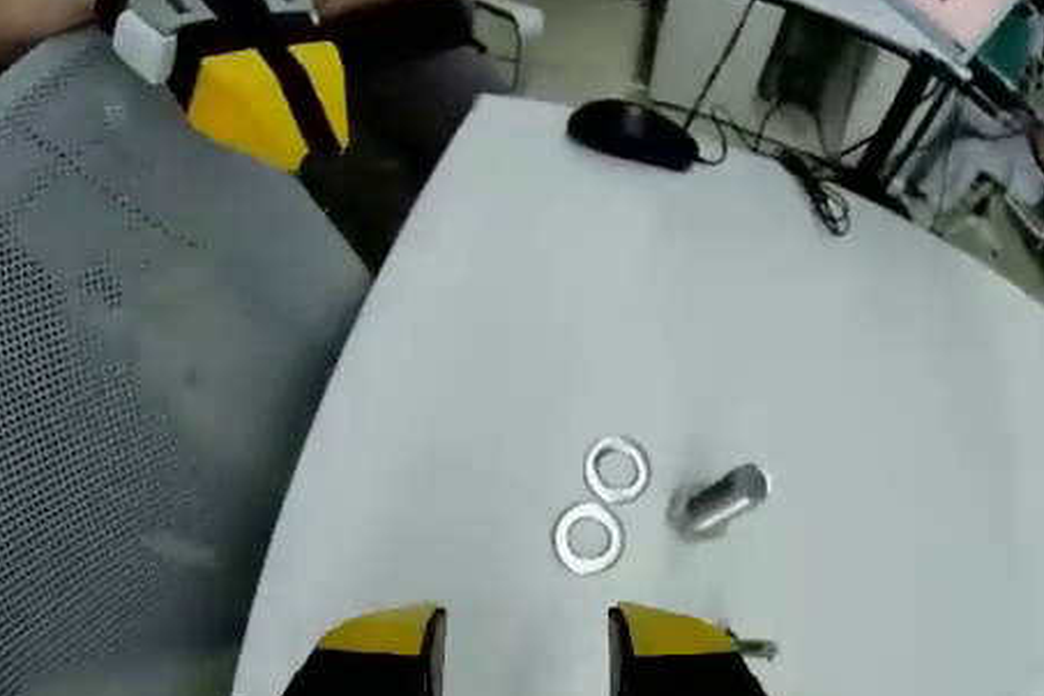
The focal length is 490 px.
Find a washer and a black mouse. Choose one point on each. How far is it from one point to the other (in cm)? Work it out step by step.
Washer: at (588, 510), depth ≈ 24.2 cm
Black mouse: at (623, 130), depth ≈ 35.3 cm
Offset in the image plane ≈ 28.2 cm
Depth offset = 35.3 - 24.2 = 11.1 cm
Total distance = √(offset in the image plane² + depth offset²) = √(28.2² + 11.1²) = 30.3 cm
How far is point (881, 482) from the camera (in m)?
0.25
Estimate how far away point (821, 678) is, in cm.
19.8
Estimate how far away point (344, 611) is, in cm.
21.7
